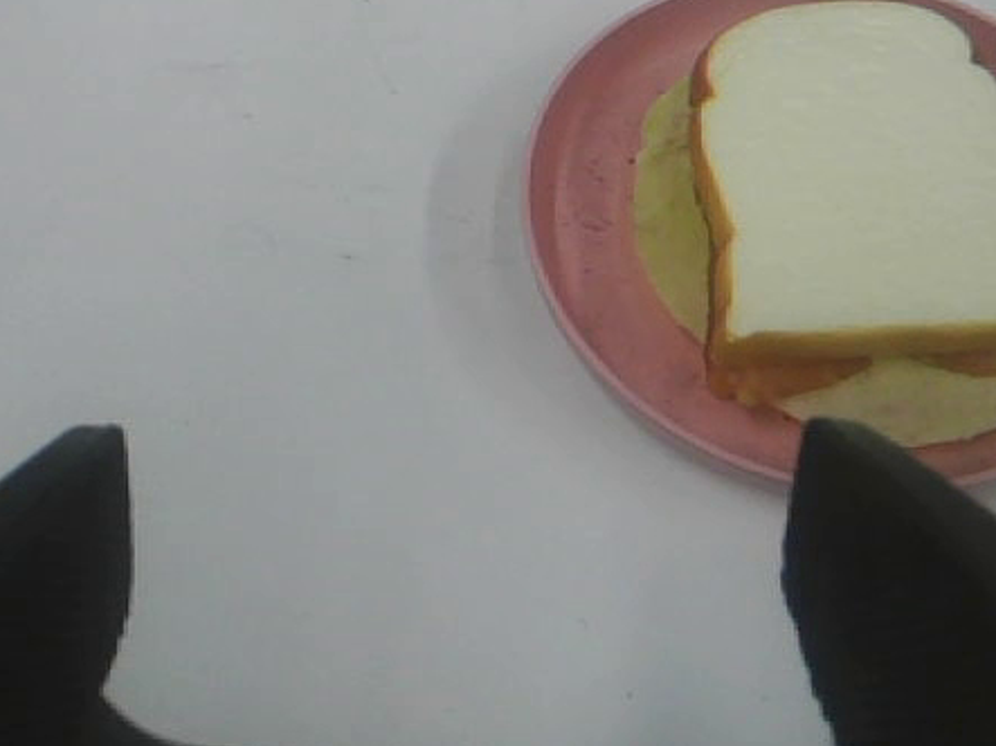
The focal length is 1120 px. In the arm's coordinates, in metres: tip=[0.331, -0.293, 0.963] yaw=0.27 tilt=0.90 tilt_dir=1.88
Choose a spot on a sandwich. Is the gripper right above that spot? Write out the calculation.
Sandwich: pixel (877, 176)
Going straight down, the gripper lands at: (479, 733)
Gap right in the image ≈ 0.126 m
Gap up in the image ≈ 0.153 m
Image right, in the arm's axes = (cos(yaw), sin(yaw)) = (cos(0.27), sin(0.27)) = (0.964, 0.267)
Image up, in the arm's axes = (-sin(yaw), cos(yaw)) = (-0.267, 0.964)
Move = gap right · image right + gap up · image up = 0.126 · (0.964, 0.267) + 0.153 · (-0.267, 0.964) = (0.081, 0.181) m
Goal = tip + move = (0.331, -0.293) + (0.081, 0.181) = (0.412, -0.112) m
Length of the move = √(0.081² + 0.181²) = 0.198 m
Lined up (within 0.02 m)? 0.198 ≥ 0.02, so no
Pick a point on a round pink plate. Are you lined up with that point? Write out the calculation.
Round pink plate: pixel (583, 234)
Going straight down, the gripper lands at: (479, 733)
Gap right in the image ≈ 0.039 m
Gap up in the image ≈ 0.159 m
Image right, in the arm's axes = (cos(yaw), sin(yaw)) = (cos(0.27), sin(0.27)) = (0.964, 0.267)
Image up, in the arm's axes = (-sin(yaw), cos(yaw)) = (-0.267, 0.964)
Move = gap right · image right + gap up · image up = 0.039 · (0.964, 0.267) + 0.159 · (-0.267, 0.964) = (-0.005, 0.164) m
Goal = tip + move = (0.331, -0.293) + (-0.005, 0.164) = (0.326, -0.129) m
Length of the move = √((-0.005)² + 0.164²) = 0.164 m
Lined up (within 0.02 m)? 0.164 ≥ 0.02, so no
